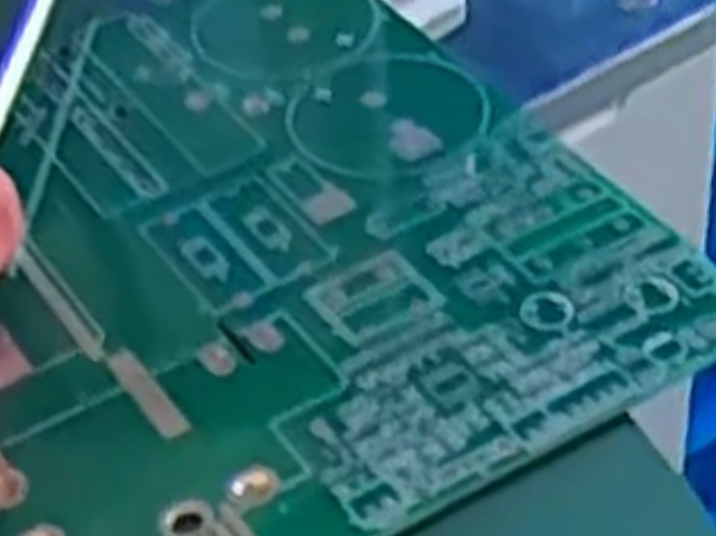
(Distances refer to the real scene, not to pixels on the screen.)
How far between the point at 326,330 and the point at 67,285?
0.151 ft

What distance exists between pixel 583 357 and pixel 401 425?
0.03 m

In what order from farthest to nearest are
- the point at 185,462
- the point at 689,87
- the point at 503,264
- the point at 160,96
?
the point at 689,87
the point at 160,96
the point at 503,264
the point at 185,462

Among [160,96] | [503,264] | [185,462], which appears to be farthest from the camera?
[160,96]

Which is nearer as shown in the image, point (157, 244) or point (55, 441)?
point (55, 441)

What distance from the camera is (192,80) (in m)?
0.33

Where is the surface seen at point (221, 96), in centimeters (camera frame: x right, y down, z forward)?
(-2.5, -3.2, 32.2)

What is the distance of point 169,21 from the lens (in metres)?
0.34

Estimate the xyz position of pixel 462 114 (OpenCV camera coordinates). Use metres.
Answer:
(0.018, -0.027, 0.311)

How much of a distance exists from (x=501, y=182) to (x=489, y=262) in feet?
0.07

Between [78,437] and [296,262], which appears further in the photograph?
[296,262]

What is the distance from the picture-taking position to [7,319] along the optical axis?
28.0cm

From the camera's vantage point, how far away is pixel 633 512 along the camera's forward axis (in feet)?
0.83

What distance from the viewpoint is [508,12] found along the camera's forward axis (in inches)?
20.25

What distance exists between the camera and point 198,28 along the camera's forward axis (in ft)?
1.12

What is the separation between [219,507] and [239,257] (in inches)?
2.09

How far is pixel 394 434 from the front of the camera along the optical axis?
0.835ft

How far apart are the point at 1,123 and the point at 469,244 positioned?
83 millimetres

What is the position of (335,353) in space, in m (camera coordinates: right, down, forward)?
(-0.003, 0.013, 0.268)

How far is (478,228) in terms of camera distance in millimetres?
289

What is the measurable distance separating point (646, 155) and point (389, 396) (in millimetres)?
283

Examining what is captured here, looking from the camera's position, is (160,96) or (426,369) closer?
(426,369)

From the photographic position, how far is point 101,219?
29.7 centimetres
